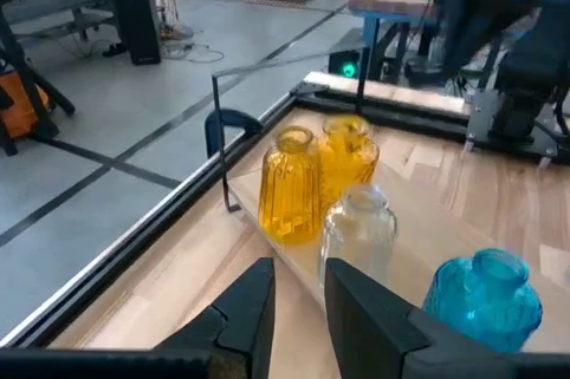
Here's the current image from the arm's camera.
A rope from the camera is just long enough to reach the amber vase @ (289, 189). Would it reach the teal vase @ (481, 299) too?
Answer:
yes
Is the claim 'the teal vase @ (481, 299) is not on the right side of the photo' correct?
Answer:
no
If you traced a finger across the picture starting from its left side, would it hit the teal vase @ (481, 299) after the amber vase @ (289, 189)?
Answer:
yes
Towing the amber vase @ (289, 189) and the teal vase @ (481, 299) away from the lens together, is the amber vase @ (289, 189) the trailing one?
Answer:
no
